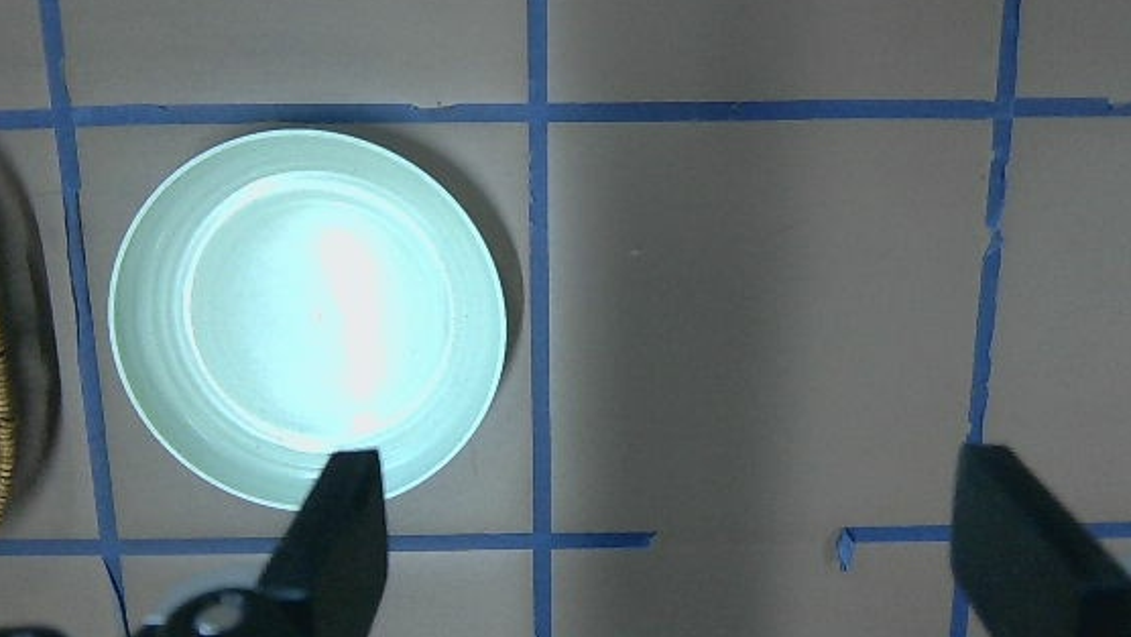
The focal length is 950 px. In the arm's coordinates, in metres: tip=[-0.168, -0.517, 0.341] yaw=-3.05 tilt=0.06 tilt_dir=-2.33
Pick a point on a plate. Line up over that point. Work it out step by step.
Plate: pixel (308, 308)
Spot straight below the gripper: (605, 209)
Gap right in the image ≈ -0.156 m
Gap up in the image ≈ -0.049 m
Image right, in the arm's axes = (cos(yaw), sin(yaw)) = (cos(-3.05), sin(-3.05)) = (-0.996, -0.091)
Image up, in the arm's axes = (-sin(yaw), cos(yaw)) = (0.091, -0.996)
Move = gap right × image right + gap up × image up = -0.156 × (-0.996, -0.091) + (-0.049) × (0.091, -0.996) = (0.151, 0.063) m
Goal = tip + move = (-0.168, -0.517) + (0.151, 0.063) = (-0.017, -0.454) m
Distance to move = √(0.151² + 0.063²) = 0.164 m
Lined up to begin with (within 0.02 m)? 0.164 ≥ 0.02, so no
